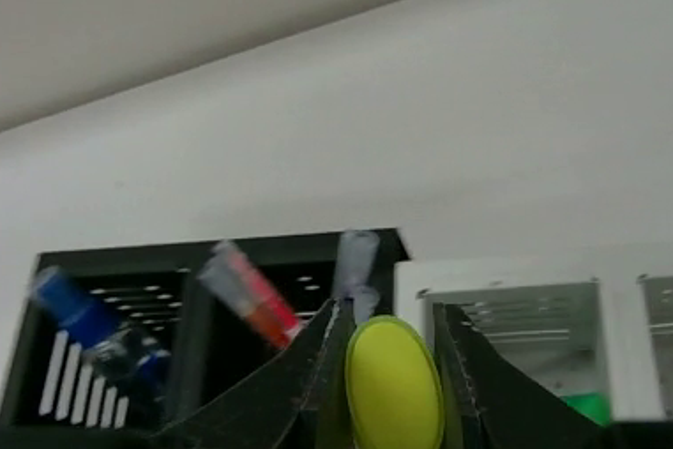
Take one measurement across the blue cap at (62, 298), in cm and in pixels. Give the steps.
True size ≈ 4.2 cm
Endpoints: (38, 277), (105, 336)
Size in pixels = √((105 - 38)² + (336 - 277)²) = 89 px
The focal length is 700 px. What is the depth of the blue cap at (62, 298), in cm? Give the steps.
Distance = focal length · true size / size in pixels = 700 · 4.2 / 89 = 33.0 cm
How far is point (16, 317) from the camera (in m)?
0.492
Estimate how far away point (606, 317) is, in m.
0.277
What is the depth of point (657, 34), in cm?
48.5
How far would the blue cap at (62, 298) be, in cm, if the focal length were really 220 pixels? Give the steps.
Distance = focal length · true size / size in pixels = 220 · 4.2 / 89 = 10.4 cm
